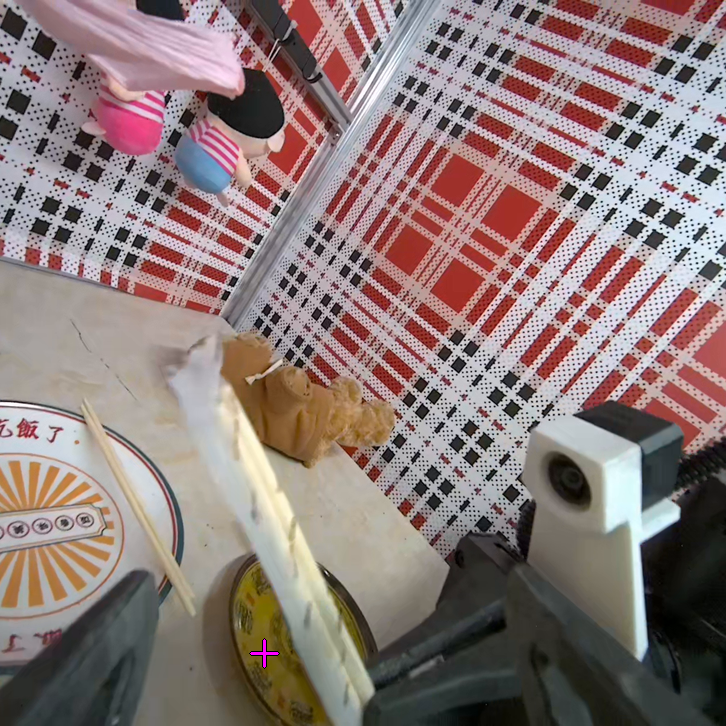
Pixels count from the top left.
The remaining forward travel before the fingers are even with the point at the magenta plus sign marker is 12.3 centimetres.
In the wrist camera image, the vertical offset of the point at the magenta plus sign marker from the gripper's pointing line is 24.4 centimetres down.
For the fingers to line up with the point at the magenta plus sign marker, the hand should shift 5.0 centimetres left.
